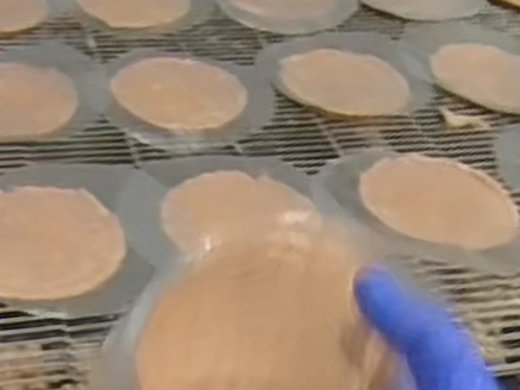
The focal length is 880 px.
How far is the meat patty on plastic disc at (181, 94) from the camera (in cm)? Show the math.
Opposite edges: (108, 91), (274, 115)
True size ≈ 11.1 cm
Size in pixels = √((274 - 108)² + (115 - 91)²) = 168 px
Depth = focal length × true size / size in pixels = 880 × 11.1 / 168 = 58.1 cm
